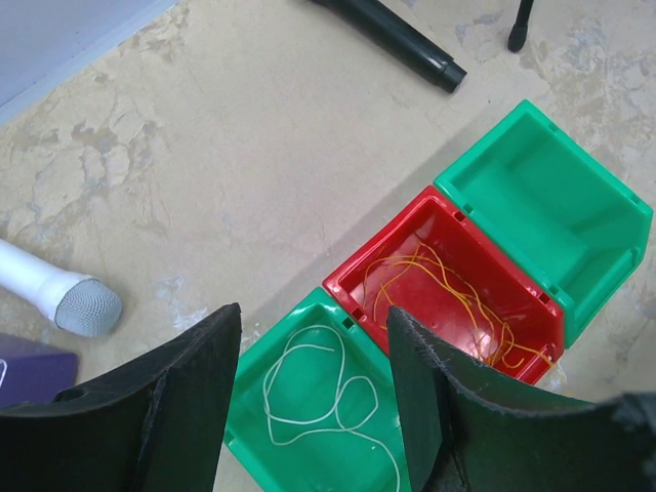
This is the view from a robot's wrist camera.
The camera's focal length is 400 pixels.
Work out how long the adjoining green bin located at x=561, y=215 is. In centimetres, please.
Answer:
17.8 cm
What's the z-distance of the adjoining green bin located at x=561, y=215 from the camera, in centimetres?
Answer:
39.4 cm
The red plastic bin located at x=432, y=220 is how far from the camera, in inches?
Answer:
13.2 in
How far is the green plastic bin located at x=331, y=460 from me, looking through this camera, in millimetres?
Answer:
332 mm
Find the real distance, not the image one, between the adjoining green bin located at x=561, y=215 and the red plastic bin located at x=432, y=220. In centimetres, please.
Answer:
15.5 cm
